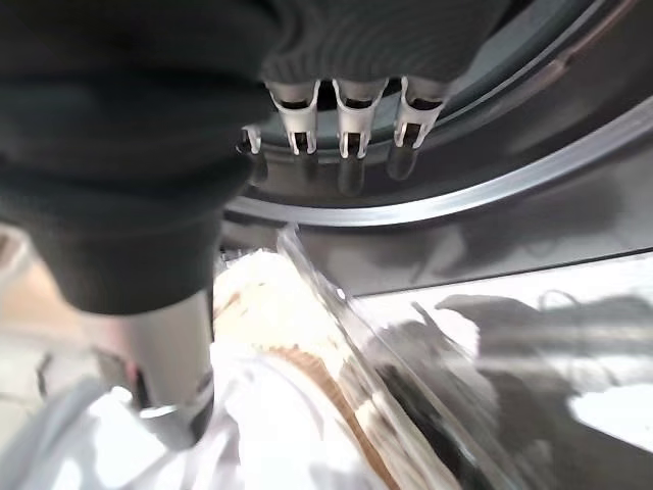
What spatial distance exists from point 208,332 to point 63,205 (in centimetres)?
3.8

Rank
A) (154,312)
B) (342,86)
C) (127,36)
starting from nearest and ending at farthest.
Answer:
(127,36), (154,312), (342,86)

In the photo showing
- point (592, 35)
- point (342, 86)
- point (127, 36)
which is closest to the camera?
point (127, 36)

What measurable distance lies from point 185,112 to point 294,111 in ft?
0.310

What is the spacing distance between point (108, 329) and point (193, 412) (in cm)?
2.9

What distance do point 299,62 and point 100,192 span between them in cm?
4.5

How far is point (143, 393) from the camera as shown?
0.221ft

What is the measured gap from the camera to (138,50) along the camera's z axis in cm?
4.3

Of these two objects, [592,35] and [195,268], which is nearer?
[195,268]

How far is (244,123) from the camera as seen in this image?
0.059 metres

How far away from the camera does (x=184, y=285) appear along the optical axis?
0.062 m

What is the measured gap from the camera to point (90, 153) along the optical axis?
46 mm

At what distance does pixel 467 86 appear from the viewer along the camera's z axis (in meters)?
0.231

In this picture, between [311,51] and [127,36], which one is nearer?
[127,36]

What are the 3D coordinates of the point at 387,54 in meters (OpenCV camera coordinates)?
(0.015, -0.041, 0.065)

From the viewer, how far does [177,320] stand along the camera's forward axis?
0.064m

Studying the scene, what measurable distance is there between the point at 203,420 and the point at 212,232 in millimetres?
48

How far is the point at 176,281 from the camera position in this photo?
61 millimetres

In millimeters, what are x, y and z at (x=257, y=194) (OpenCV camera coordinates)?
(-64, -79, 382)

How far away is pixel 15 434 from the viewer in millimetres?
201

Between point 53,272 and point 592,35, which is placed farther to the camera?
point 592,35

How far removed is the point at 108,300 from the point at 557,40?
0.272 metres

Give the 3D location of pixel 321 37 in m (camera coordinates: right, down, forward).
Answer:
(0.002, -0.040, 0.059)
